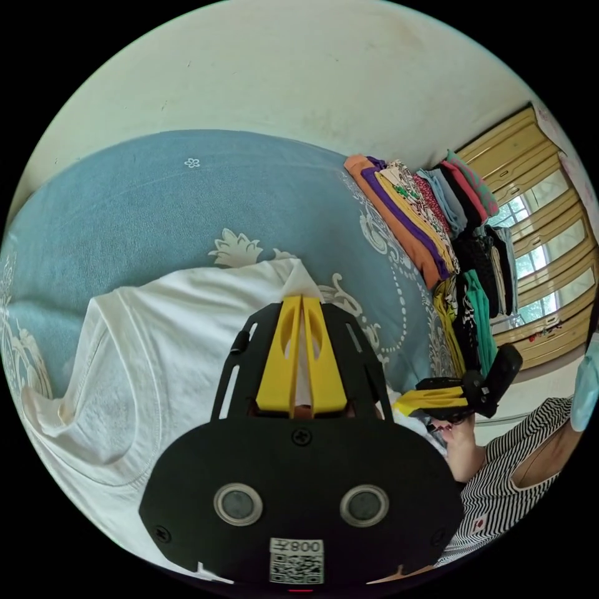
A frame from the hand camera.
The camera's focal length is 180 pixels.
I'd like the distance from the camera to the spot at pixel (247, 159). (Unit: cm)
29.5 cm.

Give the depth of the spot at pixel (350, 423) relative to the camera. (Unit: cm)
5.0 cm.

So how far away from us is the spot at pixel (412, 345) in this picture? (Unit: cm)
41.0 cm.

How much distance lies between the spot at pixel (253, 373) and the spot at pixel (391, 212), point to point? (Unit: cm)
65.4 cm.

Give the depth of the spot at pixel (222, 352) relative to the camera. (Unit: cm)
17.7 cm.

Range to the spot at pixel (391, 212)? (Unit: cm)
51.6 cm.

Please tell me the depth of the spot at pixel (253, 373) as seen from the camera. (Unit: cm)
7.1 cm.

